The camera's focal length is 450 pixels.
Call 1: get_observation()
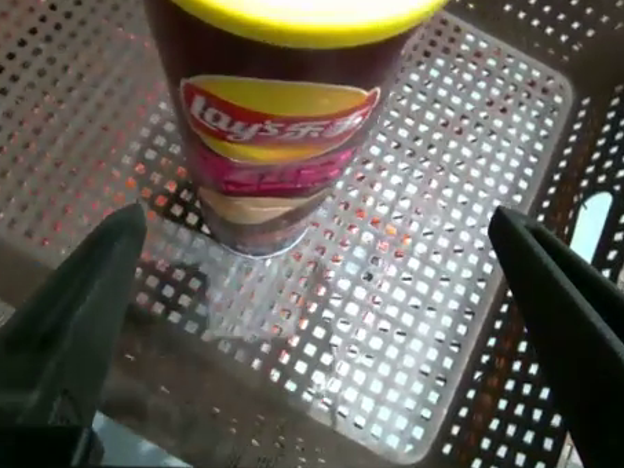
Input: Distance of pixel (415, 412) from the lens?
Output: Around 25.9 cm
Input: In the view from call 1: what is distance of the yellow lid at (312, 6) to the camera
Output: Around 7.3 cm
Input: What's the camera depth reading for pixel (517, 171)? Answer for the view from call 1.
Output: Around 30.7 cm
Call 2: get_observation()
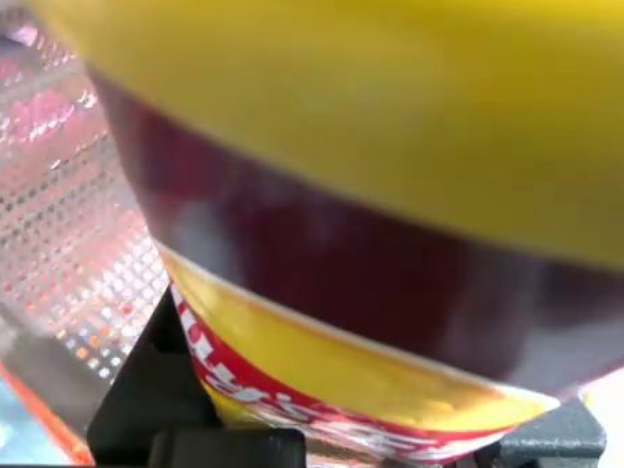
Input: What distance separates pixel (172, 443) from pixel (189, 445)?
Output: Around 0.3 cm
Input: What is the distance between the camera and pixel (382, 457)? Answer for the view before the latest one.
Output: Around 25.1 cm
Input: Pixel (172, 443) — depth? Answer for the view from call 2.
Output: Around 6.8 cm
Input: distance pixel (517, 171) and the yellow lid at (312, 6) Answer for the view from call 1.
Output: Around 27.1 cm
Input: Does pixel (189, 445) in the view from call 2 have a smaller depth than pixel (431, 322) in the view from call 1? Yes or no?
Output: Yes
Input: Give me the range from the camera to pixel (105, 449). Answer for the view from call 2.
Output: Around 7.2 cm
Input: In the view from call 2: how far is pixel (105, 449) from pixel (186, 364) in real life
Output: Around 1.9 cm
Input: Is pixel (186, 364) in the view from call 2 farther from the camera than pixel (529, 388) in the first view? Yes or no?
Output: No
